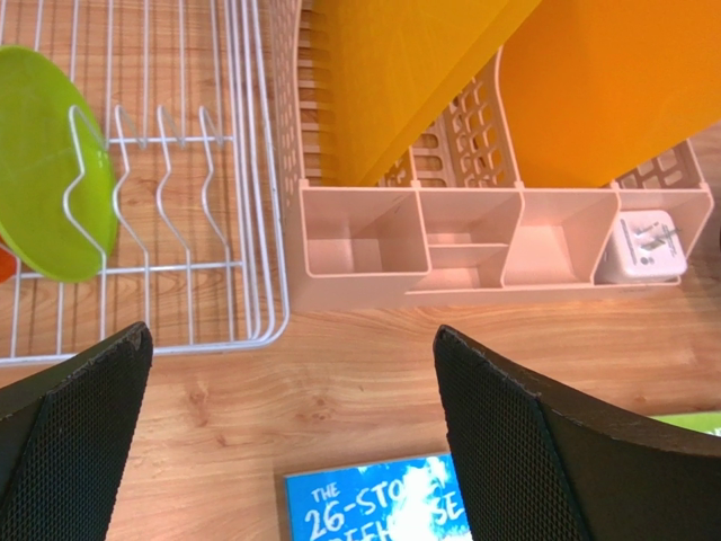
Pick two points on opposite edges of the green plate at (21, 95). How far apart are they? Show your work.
Real size: about 14.4 cm
Edge pixels: (2, 47), (76, 280)
Apparent size = sqrt((76 - 2)^2 + (280 - 47)^2) = 244 px
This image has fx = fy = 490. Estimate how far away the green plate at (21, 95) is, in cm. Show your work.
Depth = focal length * real size / apparent size = 490 * 14.4 / 244 = 28.9 cm
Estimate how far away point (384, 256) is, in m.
0.402
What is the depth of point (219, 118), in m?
0.432
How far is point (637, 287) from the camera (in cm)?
39.8
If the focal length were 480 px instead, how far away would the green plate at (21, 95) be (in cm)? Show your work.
Depth = focal length * real size / apparent size = 480 * 14.4 / 244 = 28.3 cm
